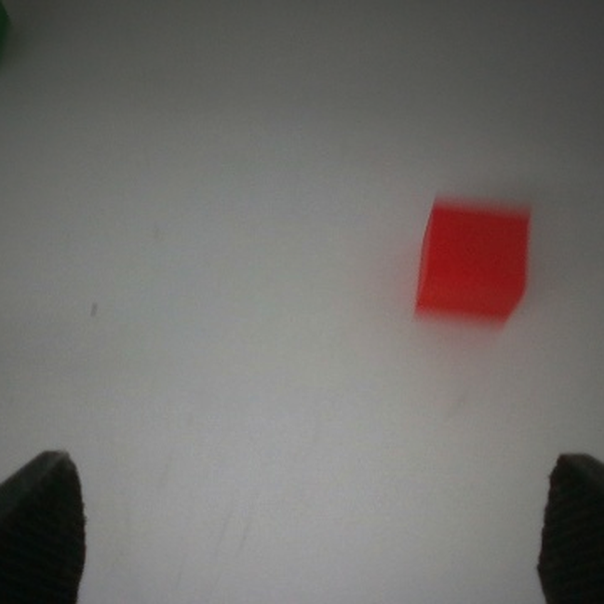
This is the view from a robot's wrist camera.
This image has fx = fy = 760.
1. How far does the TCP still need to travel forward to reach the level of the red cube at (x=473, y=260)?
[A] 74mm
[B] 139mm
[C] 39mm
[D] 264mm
D
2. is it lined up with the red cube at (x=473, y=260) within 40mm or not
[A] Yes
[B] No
B
